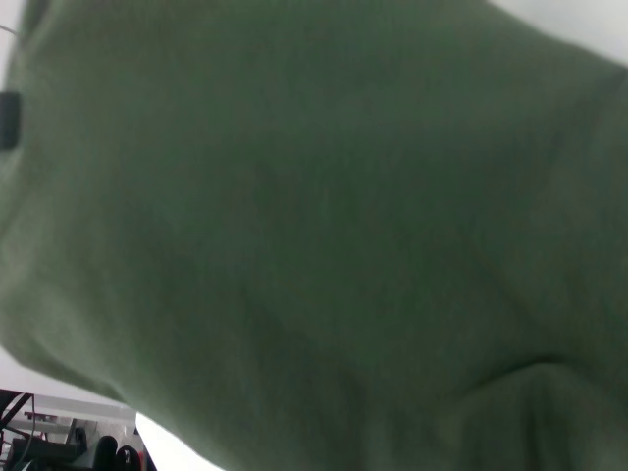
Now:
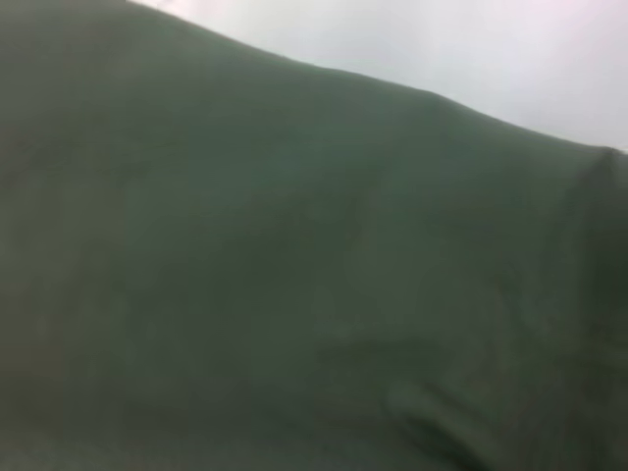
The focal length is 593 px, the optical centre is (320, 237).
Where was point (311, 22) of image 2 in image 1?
out of view
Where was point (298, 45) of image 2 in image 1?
out of view
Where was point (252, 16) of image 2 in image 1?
out of view
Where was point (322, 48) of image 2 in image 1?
out of view
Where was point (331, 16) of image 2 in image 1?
out of view
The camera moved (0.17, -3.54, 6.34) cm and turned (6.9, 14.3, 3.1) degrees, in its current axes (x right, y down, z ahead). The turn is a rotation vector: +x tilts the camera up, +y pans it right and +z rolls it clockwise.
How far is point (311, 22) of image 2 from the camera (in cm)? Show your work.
Match in image 1: out of view, so can't triangulate
Estimated depth ≈ 35.0 cm
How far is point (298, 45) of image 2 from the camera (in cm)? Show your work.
Match in image 1: out of view, so can't triangulate
Estimated depth ≈ 35.4 cm
